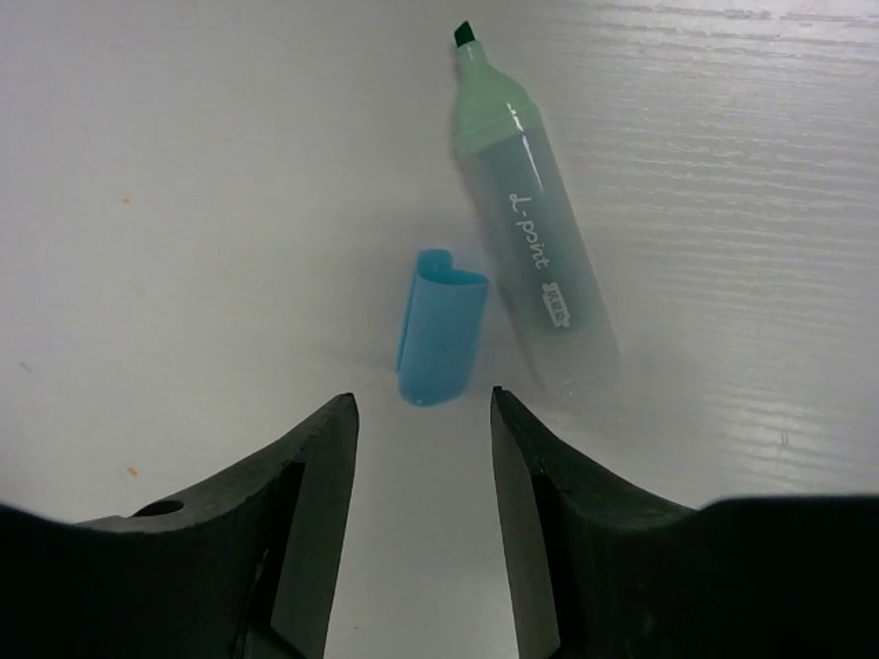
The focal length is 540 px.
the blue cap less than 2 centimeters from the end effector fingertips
no
